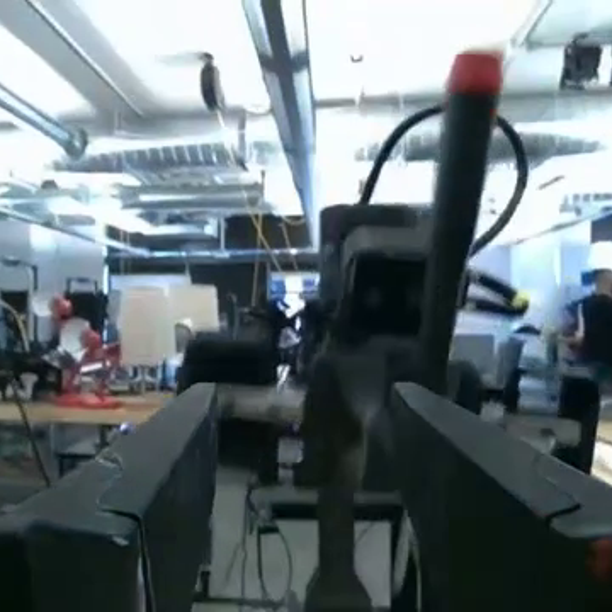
Query: the red end cap located at <475, 77>, width
Result: 1.4 cm
Query: Checking: how far is the red end cap located at <475, 77> from my camera right now?
A. 15.2 cm B. 22.6 cm
Result: A.
